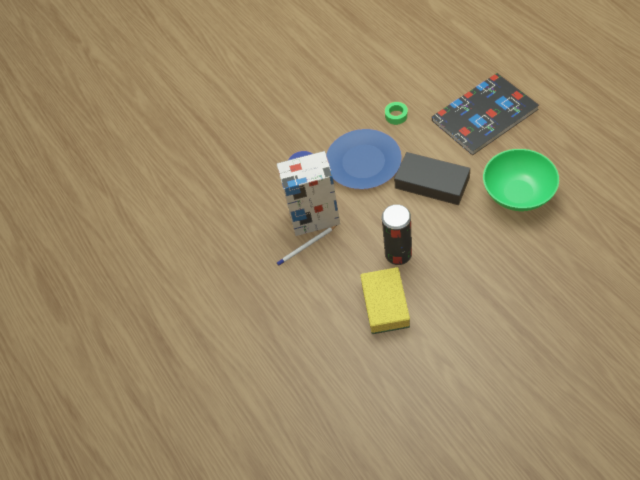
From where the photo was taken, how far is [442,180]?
1570mm

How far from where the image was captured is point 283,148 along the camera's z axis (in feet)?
5.604

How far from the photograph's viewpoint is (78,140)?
1.791 meters

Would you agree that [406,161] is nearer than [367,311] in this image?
No

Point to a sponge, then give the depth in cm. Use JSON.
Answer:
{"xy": [385, 301], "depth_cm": 143.6}

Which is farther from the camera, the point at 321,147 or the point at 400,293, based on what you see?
the point at 321,147

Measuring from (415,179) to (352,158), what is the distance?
159 mm

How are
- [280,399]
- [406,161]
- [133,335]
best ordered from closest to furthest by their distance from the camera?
[280,399] → [133,335] → [406,161]

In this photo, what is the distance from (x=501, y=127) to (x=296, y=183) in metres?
0.489

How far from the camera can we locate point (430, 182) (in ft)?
5.153

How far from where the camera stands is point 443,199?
157.8 cm

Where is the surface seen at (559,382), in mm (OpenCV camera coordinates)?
(412, 245, 1352)

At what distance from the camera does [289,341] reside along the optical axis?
1.454m

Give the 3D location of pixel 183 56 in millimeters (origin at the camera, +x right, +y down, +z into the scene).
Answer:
(-330, -444, 1901)

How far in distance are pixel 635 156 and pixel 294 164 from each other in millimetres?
696

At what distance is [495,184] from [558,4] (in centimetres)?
56.0

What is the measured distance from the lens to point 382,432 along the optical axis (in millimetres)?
1340

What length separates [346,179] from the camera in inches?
64.11
